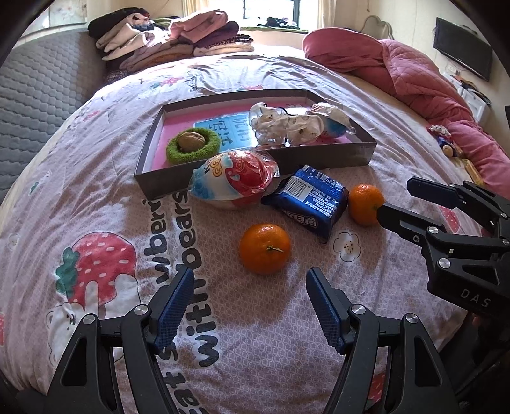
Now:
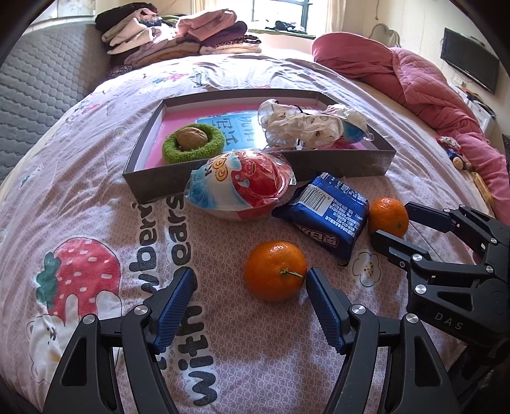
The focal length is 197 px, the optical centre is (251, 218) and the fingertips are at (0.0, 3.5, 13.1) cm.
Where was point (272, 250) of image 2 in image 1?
[260, 231]
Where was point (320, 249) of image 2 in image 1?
[303, 230]
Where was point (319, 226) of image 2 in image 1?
[300, 210]
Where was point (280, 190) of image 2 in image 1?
[265, 181]
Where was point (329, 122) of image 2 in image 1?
[310, 121]
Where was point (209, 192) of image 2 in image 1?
[208, 186]
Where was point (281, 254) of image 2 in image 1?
[267, 234]
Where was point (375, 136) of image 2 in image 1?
[358, 129]
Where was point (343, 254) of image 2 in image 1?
[323, 233]
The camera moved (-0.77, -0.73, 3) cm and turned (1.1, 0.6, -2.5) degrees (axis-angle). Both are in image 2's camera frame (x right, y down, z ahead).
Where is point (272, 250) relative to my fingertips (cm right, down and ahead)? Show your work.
Same point in image 1: (260, 231)
Lens distortion: small
With the camera's turn undone = (260, 231) rotated by (-1.1, -0.6, 2.5) degrees = (257, 235)
Disparity in x = 257 - 272 = -15 px
Pixels from centre = 257 - 251 = 6 px
Depth = (focal length · move right - pixels from centre · move ahead) / disparity = (197 · (-0.77) - 6 · 3) / (-15) = (-151.69 - 18) / (-15) = -169.69 / (-15) = 11.3 cm
Right of the camera = (x - centre x) · depth / focal length = (272 - 251) · 11.3 / 197 = 1.2 cm
Down from the camera = (y - centre y) · depth / focal length = (250 - 218) · 11.3 / 197 = 1.8 cm
From the fingertips = (right, down, depth) - fingertips = (1.2, 1.8, 11.3) - (0.0, 3.5, 13.1) = (1.2, -1.7, -1.8) cm
Between the fingers? no
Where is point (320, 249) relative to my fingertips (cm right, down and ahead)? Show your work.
Same point in image 1: (303, 230)
Lens distortion: small
With the camera's turn undone = (303, 230) rotated by (-1.1, -0.6, 2.5) degrees = (300, 236)
Disparity in x = 300 - 320 = -20 px
Pixels from centre = 300 - 251 = 49 px
Depth = (focal length · move right - pixels from centre · move ahead) / disparity = (197 · (-0.77) - 49 · 3) / (-20) = (-151.69 - 147) / (-20) = -298.69 / (-20) = 14.9 cm
Right of the camera ≈ 5.4 cm
Down from the camera ≈ 2.5 cm
From the fingertips = (right, down, depth) - fingertips = (5.4, 2.5, 14.9) - (0.0, 3.5, 13.1) = (5.4, -1.0, 1.8) cm
Between the fingers? no
